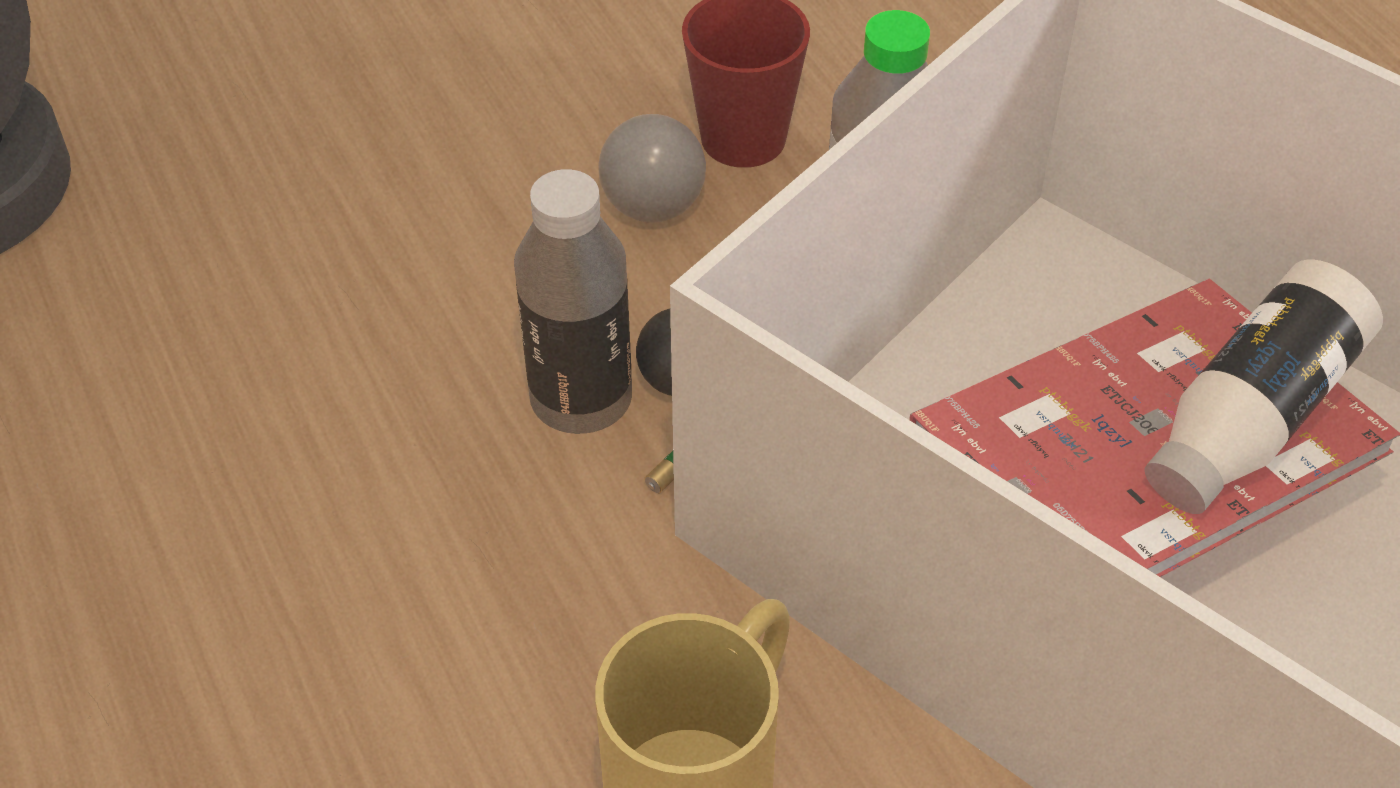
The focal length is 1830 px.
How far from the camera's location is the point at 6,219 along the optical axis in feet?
3.109

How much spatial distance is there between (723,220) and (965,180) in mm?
148

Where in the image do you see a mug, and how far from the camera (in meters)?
(692,701), 0.760 meters

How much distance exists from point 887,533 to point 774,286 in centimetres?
12.3

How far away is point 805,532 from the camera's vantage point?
764 millimetres

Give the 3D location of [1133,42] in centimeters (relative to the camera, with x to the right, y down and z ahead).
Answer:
(20.8, -16.9, 87.6)

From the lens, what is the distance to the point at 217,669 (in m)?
0.802

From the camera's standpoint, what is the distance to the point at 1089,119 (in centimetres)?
92.6

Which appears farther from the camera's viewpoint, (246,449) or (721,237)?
(721,237)

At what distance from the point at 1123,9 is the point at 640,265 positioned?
274 millimetres

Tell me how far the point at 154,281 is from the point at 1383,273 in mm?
612

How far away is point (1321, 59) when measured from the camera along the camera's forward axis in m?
0.809

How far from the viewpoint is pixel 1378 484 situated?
862 mm

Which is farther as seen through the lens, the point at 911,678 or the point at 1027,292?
the point at 1027,292

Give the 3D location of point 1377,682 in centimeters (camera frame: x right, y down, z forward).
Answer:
(29.5, 12.5, 79.4)

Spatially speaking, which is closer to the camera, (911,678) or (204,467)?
(911,678)

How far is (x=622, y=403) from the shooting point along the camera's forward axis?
0.886m

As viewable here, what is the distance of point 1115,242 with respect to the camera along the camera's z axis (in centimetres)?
96.3
